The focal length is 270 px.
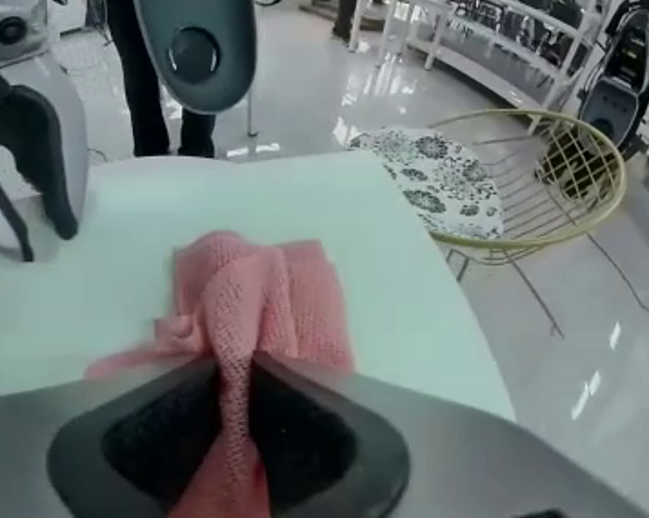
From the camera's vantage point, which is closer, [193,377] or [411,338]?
[193,377]

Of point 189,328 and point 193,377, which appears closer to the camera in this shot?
point 193,377

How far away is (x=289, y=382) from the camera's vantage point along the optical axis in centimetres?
8.7

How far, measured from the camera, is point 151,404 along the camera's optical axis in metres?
0.060

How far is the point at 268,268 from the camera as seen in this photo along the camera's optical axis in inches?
4.93

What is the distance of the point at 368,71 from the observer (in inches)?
92.06

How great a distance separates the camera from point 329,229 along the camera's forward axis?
0.167 m

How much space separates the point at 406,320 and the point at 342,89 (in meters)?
2.309

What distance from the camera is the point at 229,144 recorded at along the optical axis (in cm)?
135.7

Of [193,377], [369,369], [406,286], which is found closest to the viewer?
[193,377]

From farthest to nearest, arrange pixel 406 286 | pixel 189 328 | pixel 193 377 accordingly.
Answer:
pixel 406 286
pixel 189 328
pixel 193 377

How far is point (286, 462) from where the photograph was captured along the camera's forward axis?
0.287 feet

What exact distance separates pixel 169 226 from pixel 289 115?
176.4cm

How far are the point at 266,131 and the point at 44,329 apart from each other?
1.621 m

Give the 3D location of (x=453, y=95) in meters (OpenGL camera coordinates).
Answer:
(1.323, 1.482, -2.395)

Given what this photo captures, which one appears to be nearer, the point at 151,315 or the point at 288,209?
the point at 151,315

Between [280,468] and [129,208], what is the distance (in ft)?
0.527

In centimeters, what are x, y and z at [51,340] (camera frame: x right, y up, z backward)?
(-13.1, -4.8, -9.3)

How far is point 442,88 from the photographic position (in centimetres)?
244.7

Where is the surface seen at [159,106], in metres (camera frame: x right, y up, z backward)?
(-0.629, 0.609, -0.844)

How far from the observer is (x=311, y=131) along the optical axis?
5.230 feet

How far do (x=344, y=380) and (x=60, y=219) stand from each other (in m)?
0.164

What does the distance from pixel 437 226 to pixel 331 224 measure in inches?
16.30
